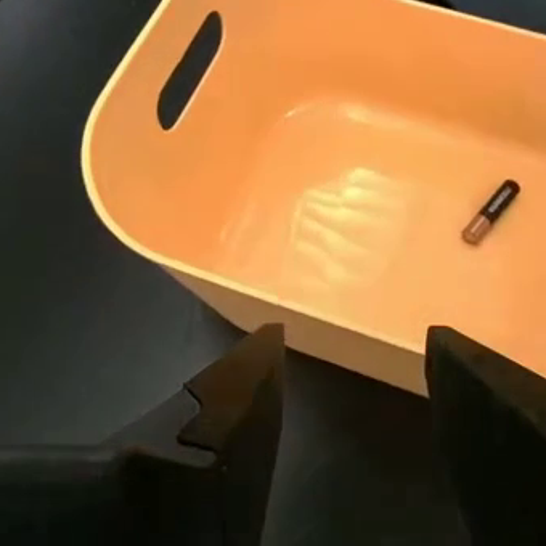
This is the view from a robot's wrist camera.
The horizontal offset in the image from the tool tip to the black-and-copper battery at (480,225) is 7.9 centimetres to the right.
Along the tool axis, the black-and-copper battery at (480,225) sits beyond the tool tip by 16.4 centimetres.
